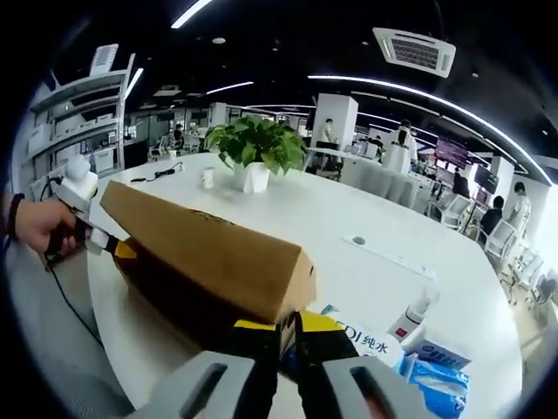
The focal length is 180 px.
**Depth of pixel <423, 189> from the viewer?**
About 231.4 cm from the camera.

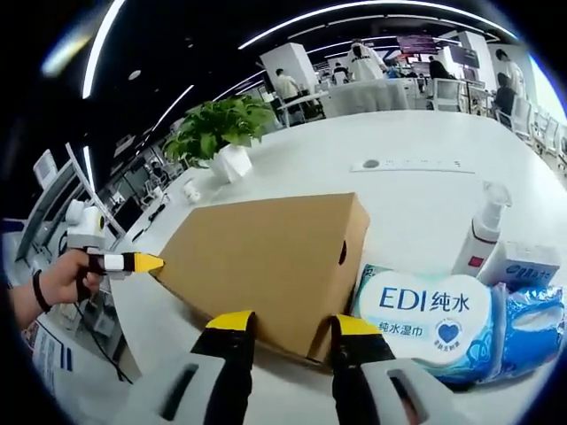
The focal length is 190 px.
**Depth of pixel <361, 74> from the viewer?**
About 165.8 cm from the camera.

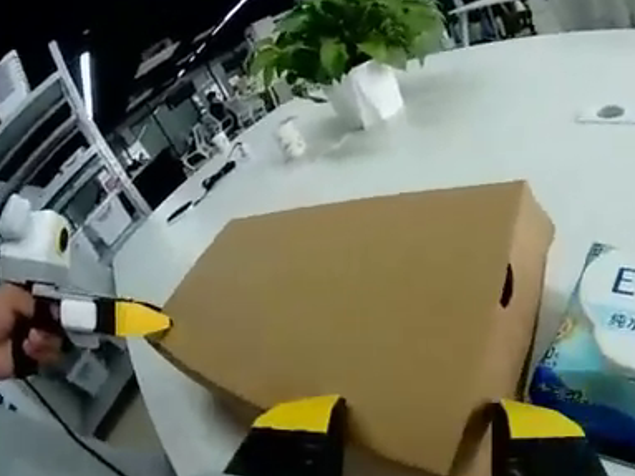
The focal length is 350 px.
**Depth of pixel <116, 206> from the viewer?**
About 200.3 cm from the camera.

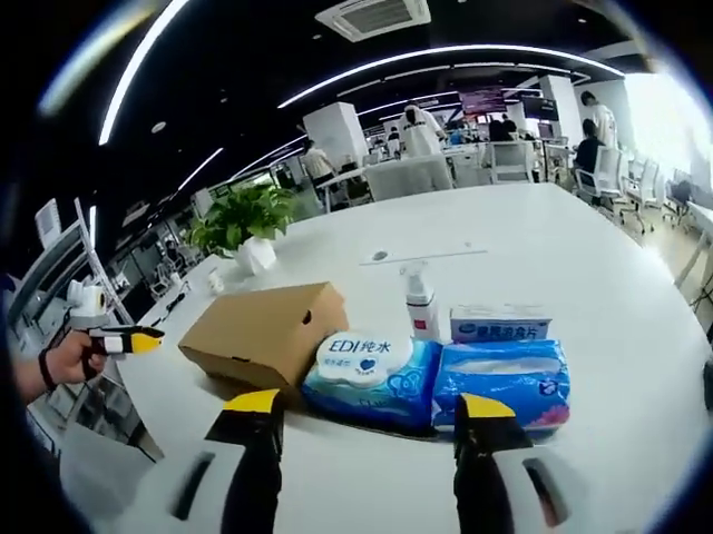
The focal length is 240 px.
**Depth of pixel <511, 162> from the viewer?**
About 184.8 cm from the camera.

